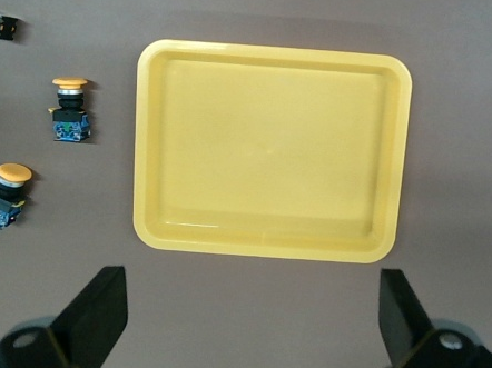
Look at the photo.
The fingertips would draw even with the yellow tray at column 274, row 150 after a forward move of three hundred ninety-seven millimetres.
